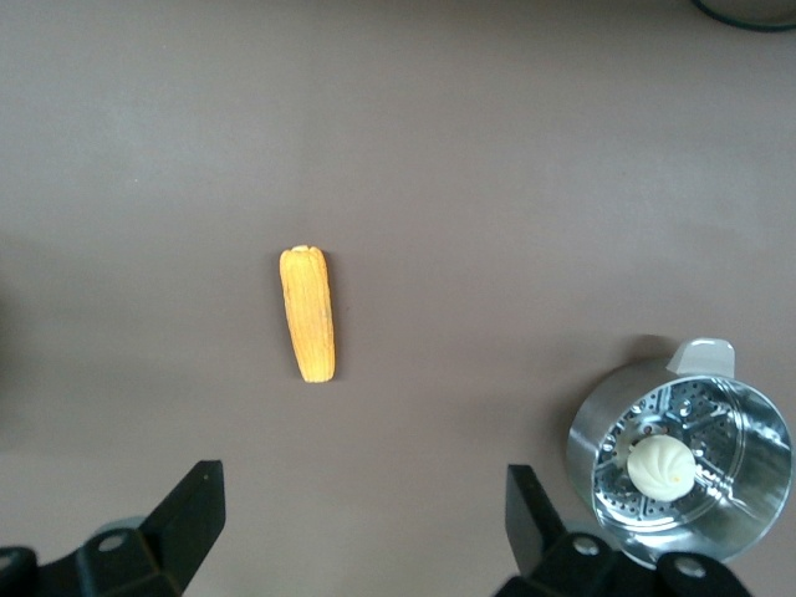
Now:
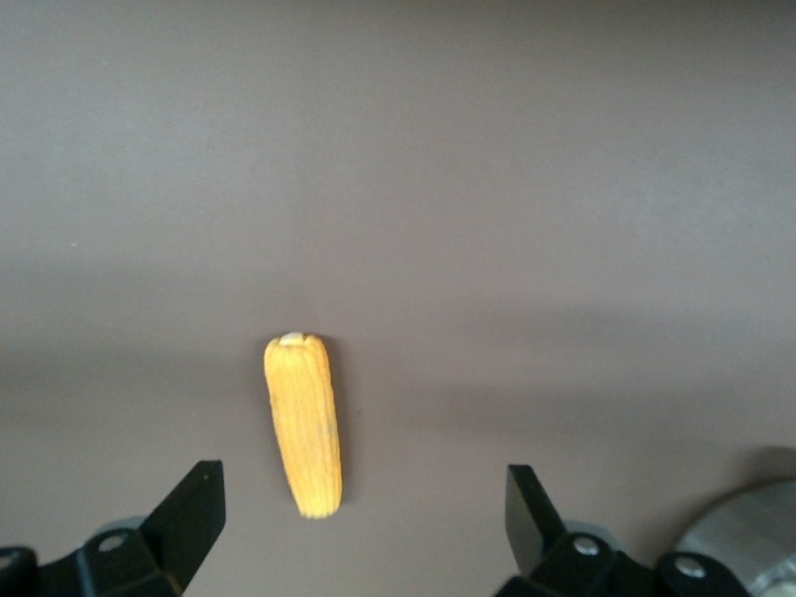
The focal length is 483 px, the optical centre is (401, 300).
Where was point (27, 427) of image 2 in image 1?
[96, 320]
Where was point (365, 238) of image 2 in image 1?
[352, 178]
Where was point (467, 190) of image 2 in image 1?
[425, 144]
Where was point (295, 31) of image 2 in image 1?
[304, 27]
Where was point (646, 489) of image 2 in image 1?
[557, 367]
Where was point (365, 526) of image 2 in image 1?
[351, 397]
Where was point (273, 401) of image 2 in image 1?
[286, 291]
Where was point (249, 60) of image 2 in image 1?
[270, 47]
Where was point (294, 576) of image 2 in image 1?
[297, 437]
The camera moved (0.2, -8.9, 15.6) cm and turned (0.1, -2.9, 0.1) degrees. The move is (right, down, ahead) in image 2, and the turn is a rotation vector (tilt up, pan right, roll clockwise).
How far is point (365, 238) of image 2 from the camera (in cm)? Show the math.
Match in image 1: (352, 178)
Lens distortion: small
Without the rotation = (352, 178) rotated by (-0.1, 2.9, -0.1) degrees = (376, 179)
Shift in y = 179 - 238 = -59 px
Pixels from centre = 179 - 300 = -121 px
Depth = (focal length * move down - pixels from centre * move ahead) / shift = (483 * (-8.9) - (-121) * 15.6) / (-59) = (-4298.7 - (-1887.6)) / (-59) = -2411.1 / (-59) = 40.9 cm
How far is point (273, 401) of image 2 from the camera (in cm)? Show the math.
Match in image 1: (286, 291)
Lens distortion: small
Without the rotation = (286, 291) rotated by (-0.1, 2.9, -0.1) degrees = (312, 292)
Shift in y = 292 - 401 = -109 px
Pixels from centre = 292 - 300 = -8 px
Depth = (focal length * move down - pixels from centre * move ahead) / shift = (483 * (-8.9) - (-8) * 15.6) / (-109) = (-4298.7 - (-124.8)) / (-109) = -4173.9 / (-109) = 38.3 cm
